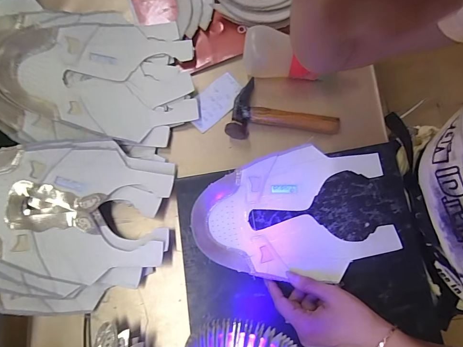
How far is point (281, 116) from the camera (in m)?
0.436
